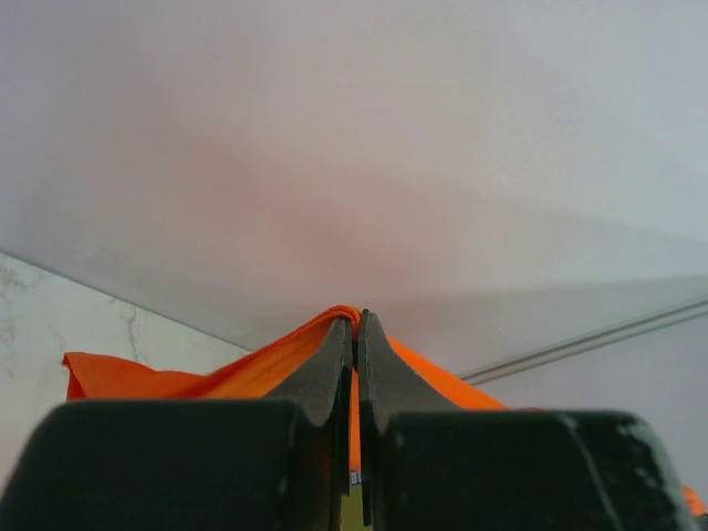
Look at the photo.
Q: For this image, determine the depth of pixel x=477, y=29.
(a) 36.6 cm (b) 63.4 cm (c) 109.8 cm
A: a
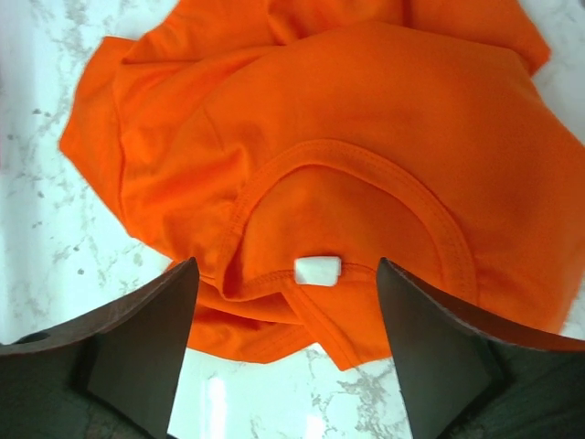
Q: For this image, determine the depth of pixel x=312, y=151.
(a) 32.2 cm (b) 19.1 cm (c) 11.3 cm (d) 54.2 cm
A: b
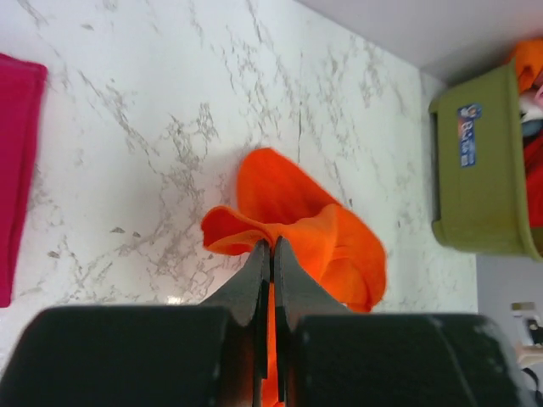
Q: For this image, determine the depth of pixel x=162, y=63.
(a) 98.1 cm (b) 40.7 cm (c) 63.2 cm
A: b
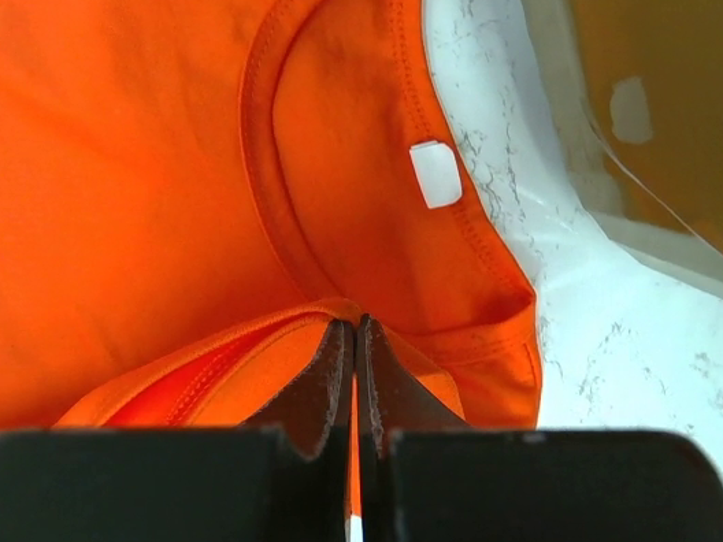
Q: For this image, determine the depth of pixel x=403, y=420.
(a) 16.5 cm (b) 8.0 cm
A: b
